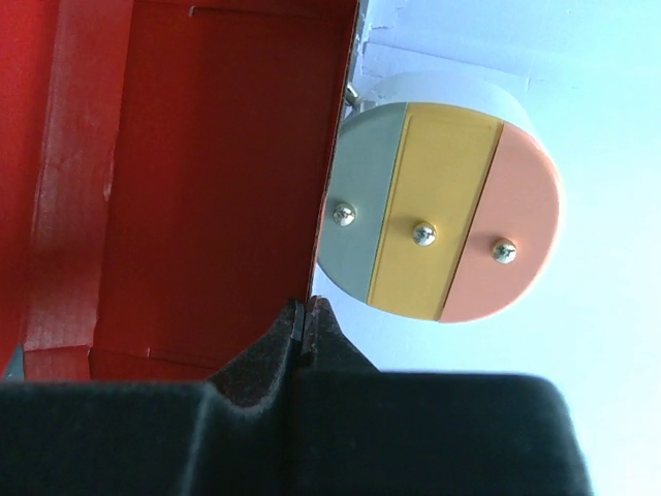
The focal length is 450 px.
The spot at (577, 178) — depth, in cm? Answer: The depth is 61.6 cm.
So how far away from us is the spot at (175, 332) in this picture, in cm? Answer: About 16.7 cm.
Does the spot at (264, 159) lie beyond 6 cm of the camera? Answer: Yes
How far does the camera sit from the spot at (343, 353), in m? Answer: 0.092 m, roughly.
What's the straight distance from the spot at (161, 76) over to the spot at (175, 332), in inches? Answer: It's about 3.7 in.
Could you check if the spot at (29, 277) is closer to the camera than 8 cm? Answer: No
